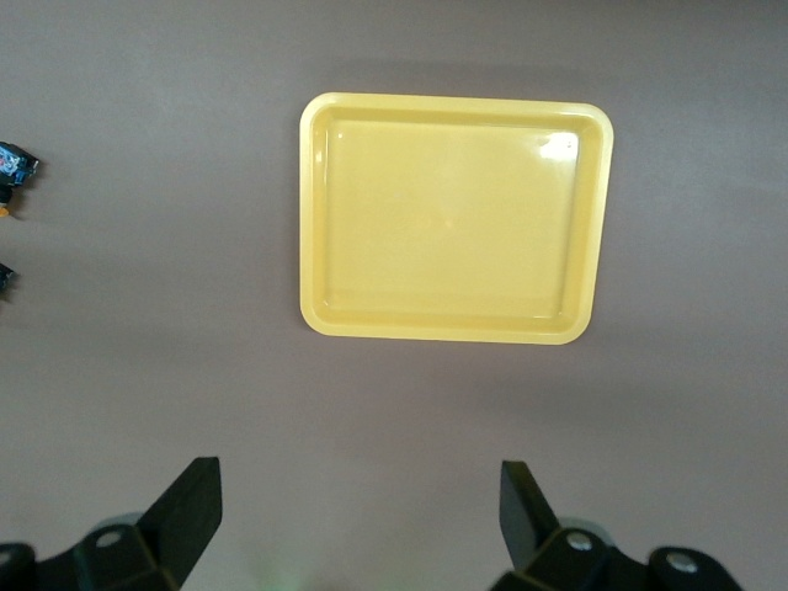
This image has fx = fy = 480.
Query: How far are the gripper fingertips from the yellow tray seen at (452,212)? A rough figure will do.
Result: That's about 42 centimeters.
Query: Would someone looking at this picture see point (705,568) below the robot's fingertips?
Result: Yes.
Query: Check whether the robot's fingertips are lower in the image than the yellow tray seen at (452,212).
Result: Yes.
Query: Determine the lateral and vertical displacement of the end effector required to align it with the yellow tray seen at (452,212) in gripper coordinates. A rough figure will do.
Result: Go 8 centimeters to the right and 11 centimeters up.
